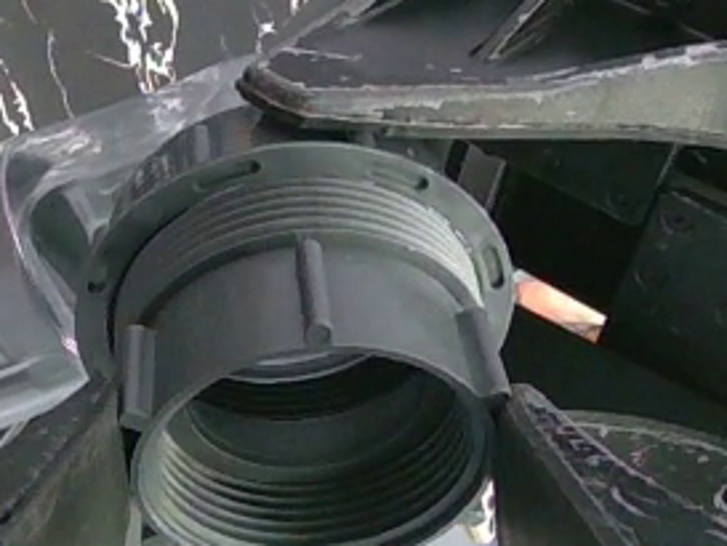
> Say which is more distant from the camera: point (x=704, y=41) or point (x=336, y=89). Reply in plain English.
Point (x=704, y=41) is the more distant one.
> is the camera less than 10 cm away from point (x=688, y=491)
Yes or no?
No
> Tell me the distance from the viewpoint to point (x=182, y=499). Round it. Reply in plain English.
About 15 cm.
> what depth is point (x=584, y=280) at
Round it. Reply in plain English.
Approximately 23 cm.
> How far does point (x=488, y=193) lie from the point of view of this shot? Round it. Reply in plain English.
Roughly 24 cm.
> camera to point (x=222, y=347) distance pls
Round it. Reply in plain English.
About 13 cm.
